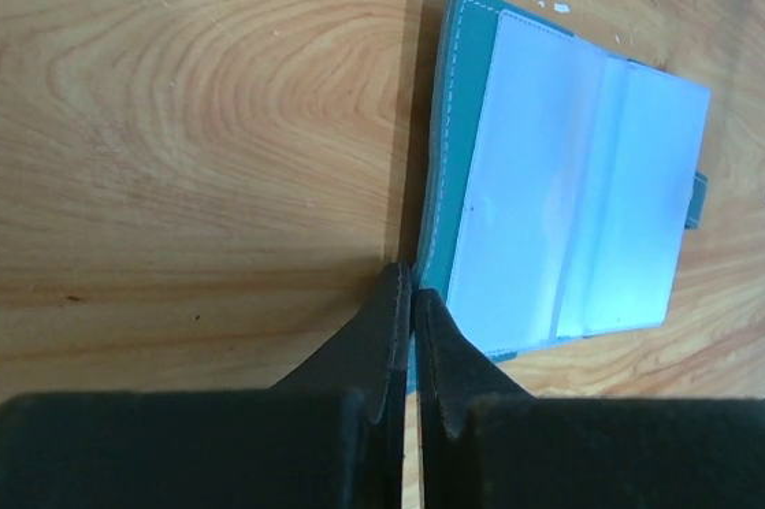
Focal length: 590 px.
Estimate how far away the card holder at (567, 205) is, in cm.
18.2
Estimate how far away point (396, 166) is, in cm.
14.7
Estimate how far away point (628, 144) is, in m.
0.20
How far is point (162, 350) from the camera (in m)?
0.11
